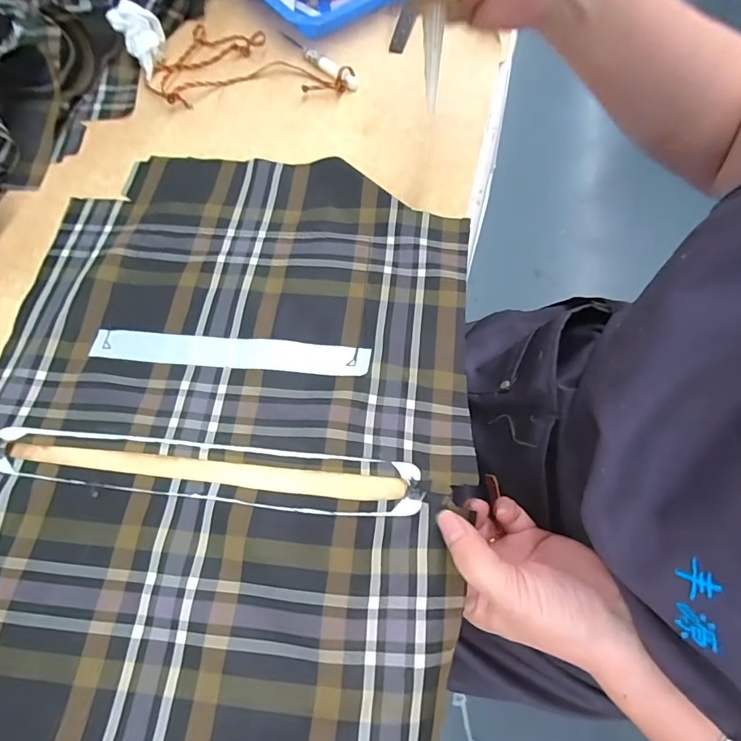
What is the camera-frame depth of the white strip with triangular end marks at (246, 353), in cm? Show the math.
Edge pixels: (93, 342), (369, 362)
Physical size parallel to the image plane: about 20.7 cm
Size in pixels = sqrt((369 - 93)^2 + (362 - 342)^2) = 277 px
Focal length: about 440 px
Distance = focal length * physical size / size in pixels = 440 * 20.7 / 277 = 32.9 cm
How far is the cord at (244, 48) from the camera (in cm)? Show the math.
Edge pixels: (146, 88), (350, 67)
Physical size parallel to the image plane: about 21.2 cm
Size in pixels = sqrt((350 - 146)^2 + (88 - 67)^2) = 205 px
Distance = focal length * physical size / size in pixels = 440 * 21.2 / 205 = 45.5 cm
